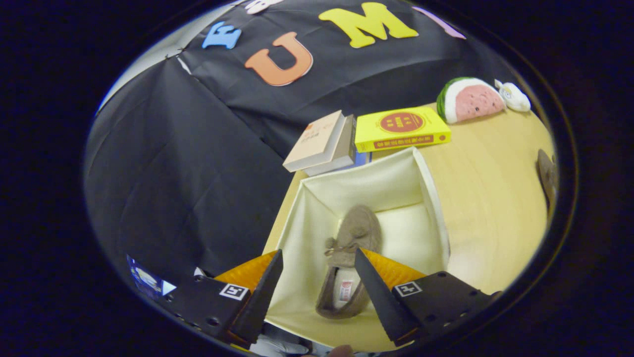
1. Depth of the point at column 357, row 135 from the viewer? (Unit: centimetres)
Approximately 45.0 centimetres
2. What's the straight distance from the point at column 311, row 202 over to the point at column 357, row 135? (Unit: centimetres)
Approximately 29.2 centimetres
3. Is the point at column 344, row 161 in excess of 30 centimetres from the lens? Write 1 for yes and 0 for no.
1
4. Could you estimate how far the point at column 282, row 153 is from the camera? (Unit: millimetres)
Approximately 973 millimetres
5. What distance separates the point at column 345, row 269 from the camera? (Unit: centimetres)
Approximately 23.1 centimetres
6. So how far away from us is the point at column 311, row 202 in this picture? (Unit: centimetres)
Approximately 27.7 centimetres
